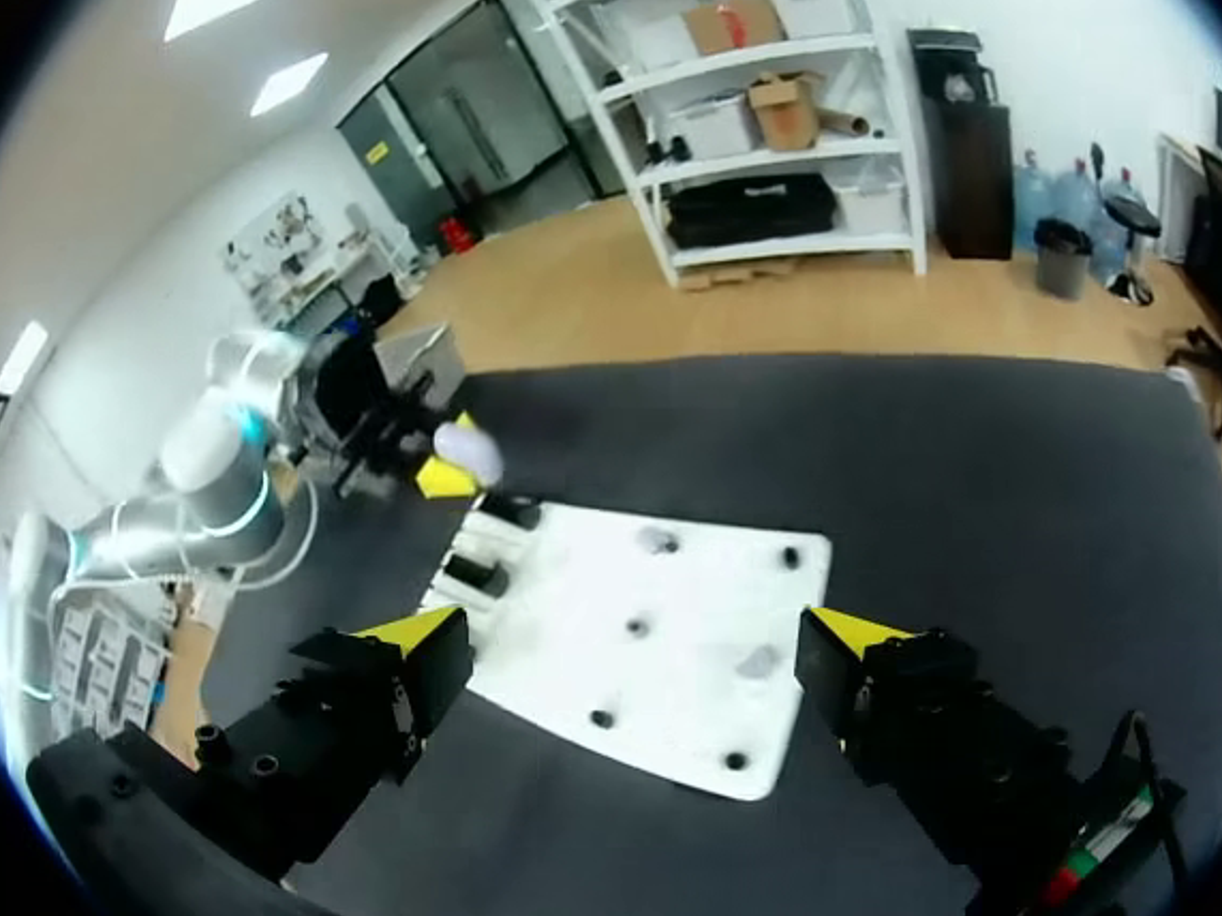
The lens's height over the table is 25.6 centimetres.
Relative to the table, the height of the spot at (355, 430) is 13.5 centimetres.
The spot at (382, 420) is 12.4 centimetres above the table.
